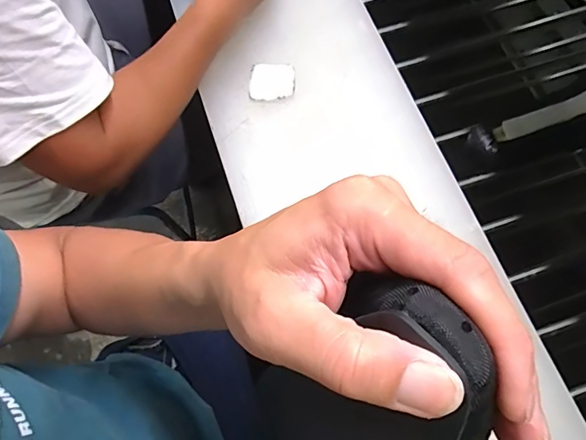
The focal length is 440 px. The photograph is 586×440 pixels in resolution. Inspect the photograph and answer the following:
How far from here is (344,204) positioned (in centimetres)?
16.6

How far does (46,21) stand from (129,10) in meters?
0.651

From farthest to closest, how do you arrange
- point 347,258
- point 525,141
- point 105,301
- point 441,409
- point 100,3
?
point 100,3 > point 525,141 > point 105,301 > point 347,258 > point 441,409

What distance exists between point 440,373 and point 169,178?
2.128ft

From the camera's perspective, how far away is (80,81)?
0.381m

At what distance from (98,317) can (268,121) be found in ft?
0.969

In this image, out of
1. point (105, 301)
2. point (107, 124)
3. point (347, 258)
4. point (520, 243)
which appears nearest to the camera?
point (347, 258)

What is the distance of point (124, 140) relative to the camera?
44.2 cm

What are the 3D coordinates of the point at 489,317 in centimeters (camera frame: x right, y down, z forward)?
(6.5, 3.2, 14.8)

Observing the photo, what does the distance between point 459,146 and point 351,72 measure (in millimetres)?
170

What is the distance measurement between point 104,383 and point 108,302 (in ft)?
0.449

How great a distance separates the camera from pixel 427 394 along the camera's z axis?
0.462 feet

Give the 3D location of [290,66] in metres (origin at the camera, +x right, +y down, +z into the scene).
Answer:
(-0.003, -0.189, 0.545)

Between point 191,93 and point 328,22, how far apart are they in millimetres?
211

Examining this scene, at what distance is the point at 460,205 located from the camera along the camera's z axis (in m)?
0.497

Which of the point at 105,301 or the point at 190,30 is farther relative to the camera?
the point at 190,30

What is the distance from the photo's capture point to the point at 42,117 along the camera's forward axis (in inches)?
14.74

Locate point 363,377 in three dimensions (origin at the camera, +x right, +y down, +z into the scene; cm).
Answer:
(2.2, 4.9, 13.8)

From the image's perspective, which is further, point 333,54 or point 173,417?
point 333,54

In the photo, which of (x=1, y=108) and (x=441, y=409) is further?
(x=1, y=108)

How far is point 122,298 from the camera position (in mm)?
308

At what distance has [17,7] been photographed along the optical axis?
1.054ft

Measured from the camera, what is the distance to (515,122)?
1.783ft
